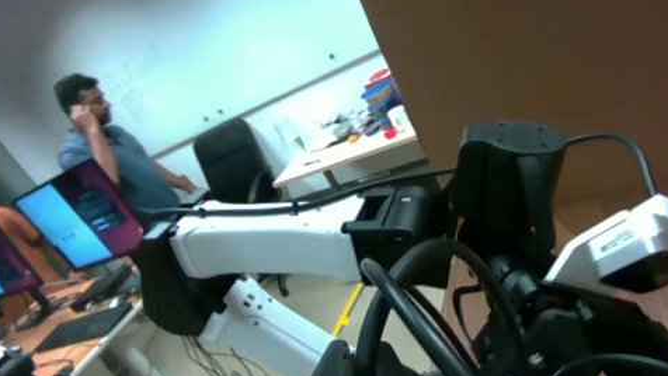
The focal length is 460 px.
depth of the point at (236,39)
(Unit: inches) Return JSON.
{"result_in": 104.8}

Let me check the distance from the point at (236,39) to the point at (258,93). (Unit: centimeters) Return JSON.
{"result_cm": 32.3}

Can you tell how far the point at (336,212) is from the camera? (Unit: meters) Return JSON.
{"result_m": 0.366}

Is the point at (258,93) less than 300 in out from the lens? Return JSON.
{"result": true}

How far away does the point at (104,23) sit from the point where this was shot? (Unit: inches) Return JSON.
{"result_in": 110.0}

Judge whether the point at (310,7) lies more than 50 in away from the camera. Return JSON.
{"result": true}

